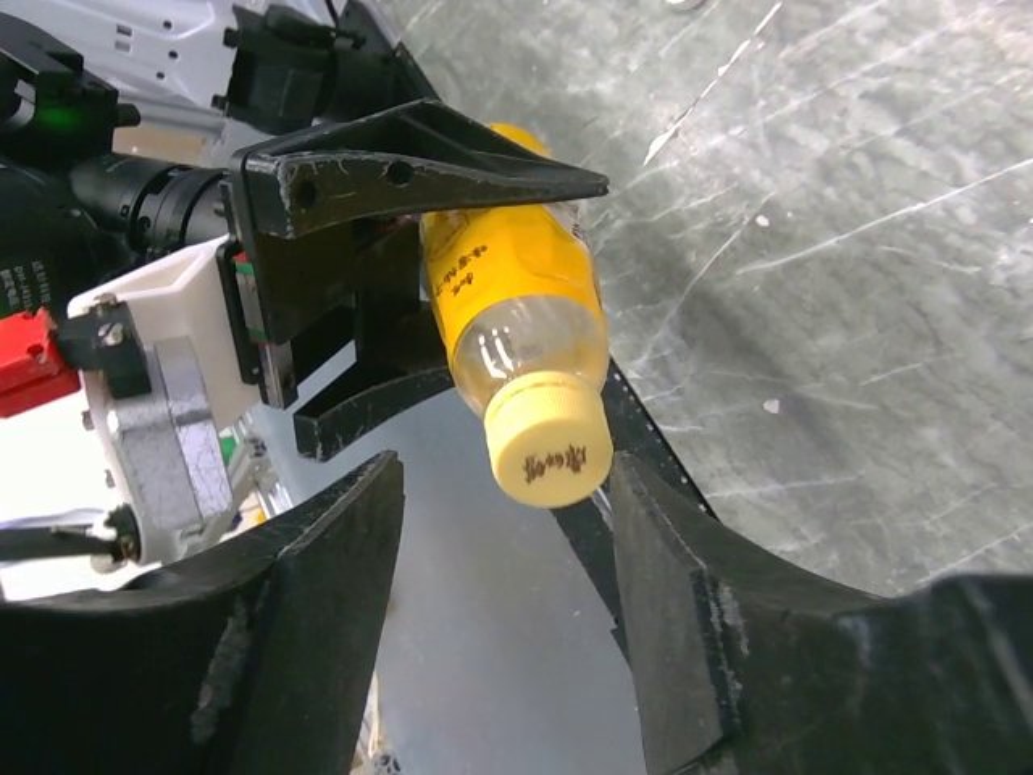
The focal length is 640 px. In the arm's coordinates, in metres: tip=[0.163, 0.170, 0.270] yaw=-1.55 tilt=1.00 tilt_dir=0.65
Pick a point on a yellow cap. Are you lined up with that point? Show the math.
Yellow cap: at (546, 431)
Where the gripper would land if lowered straight down: (510, 461)
Gap right in the picture ≈ 0.007 m
Gap up in the picture ≈ 0.008 m
Picture right, in the arm's axes = (cos(yaw), sin(yaw)) = (cos(-1.55), sin(-1.55)) = (0.021, -1.000)
Picture up, in the arm's axes = (-sin(yaw), cos(yaw)) = (1.000, 0.021)
Move = gap right × picture right + gap up × picture up = 0.007 × (0.021, -1.000) + 0.008 × (1.000, 0.021) = (0.008, -0.007) m
New position = tip + move = (0.163, 0.170) + (0.008, -0.007) = (0.171, 0.163) m
Distance to move = √(0.008² + (-0.007)²) = 0.011 m
Lined up (within 0.02 m)? 0.011 < 0.02, so yes
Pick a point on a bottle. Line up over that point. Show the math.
Bottle: at (510, 273)
Where the gripper would land if lowered straight down: (510, 461)
Gap right in the picture ≈ -0.031 m
Gap up in the picture ≈ 0.046 m
Picture right, in the arm's axes = (cos(yaw), sin(yaw)) = (cos(-1.55), sin(-1.55)) = (0.021, -1.000)
Picture up, in the arm's axes = (-sin(yaw), cos(yaw)) = (1.000, 0.021)
Move = gap right × picture right + gap up × picture up = -0.031 × (0.021, -1.000) + 0.046 × (1.000, 0.021) = (0.045, 0.032) m
New position = tip + move = (0.163, 0.170) + (0.045, 0.032) = (0.208, 0.202) m
Distance to move = √(0.045² + 0.032²) = 0.055 m
Lined up before moving (within 0.02 m)? 0.055 ≥ 0.02, so no
